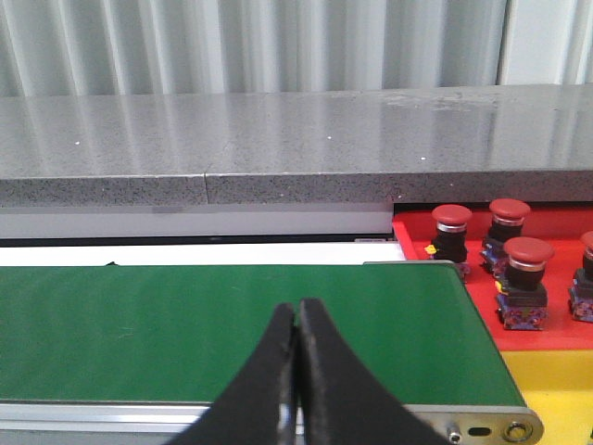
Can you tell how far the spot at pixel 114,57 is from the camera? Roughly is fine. About 1069 millimetres
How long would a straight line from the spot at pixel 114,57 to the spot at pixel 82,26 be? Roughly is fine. About 96 millimetres
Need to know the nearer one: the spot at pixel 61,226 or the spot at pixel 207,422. The spot at pixel 207,422
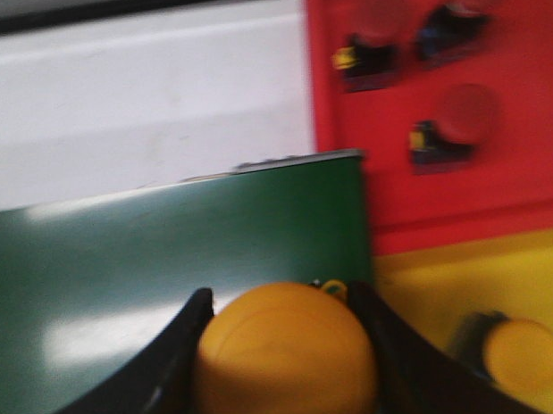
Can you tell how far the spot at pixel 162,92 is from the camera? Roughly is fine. About 354 millimetres
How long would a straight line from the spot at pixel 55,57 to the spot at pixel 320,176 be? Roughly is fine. About 260 millimetres
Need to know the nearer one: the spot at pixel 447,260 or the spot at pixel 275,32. The spot at pixel 447,260
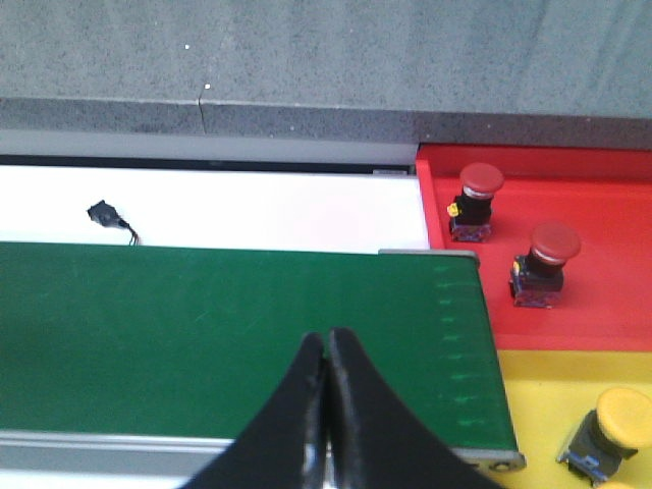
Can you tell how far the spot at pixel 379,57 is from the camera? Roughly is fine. About 556 millimetres
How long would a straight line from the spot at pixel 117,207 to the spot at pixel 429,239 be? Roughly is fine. About 321 millimetres
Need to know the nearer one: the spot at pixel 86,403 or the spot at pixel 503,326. The spot at pixel 86,403
